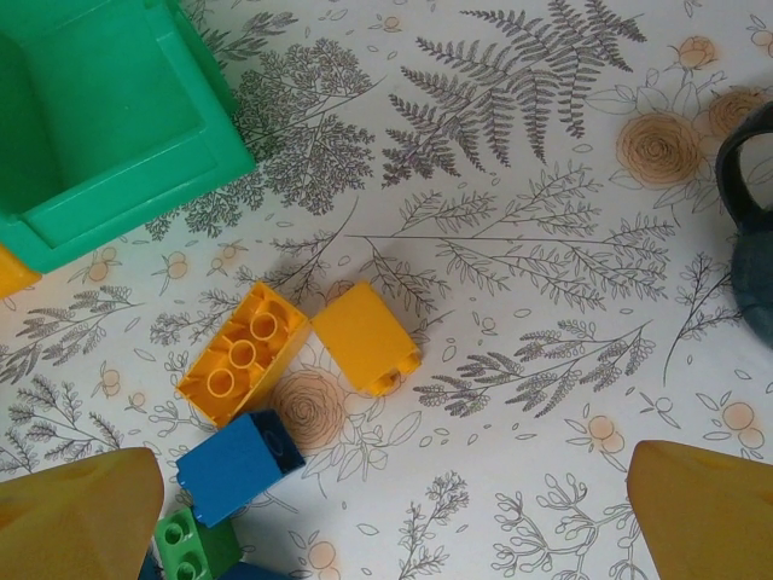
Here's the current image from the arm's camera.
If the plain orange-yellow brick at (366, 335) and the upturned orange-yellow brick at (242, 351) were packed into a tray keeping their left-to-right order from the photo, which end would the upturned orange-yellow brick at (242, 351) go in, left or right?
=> left
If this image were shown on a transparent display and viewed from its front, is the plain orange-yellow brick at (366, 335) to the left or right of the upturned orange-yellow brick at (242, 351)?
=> right
